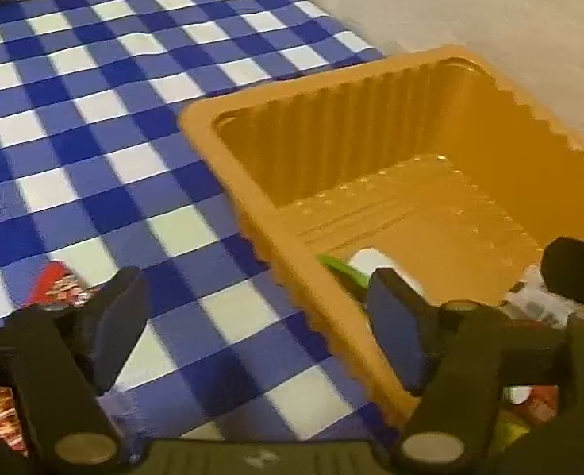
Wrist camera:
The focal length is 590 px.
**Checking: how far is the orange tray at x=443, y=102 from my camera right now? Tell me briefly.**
Roughly 0.364 m from the viewpoint.

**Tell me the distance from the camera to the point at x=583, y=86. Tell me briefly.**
0.343 m.

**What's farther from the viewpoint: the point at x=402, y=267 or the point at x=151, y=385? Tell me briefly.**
I think the point at x=402, y=267.

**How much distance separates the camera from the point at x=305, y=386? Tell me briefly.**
That's 0.257 m.

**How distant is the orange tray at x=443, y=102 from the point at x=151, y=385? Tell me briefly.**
0.247 m

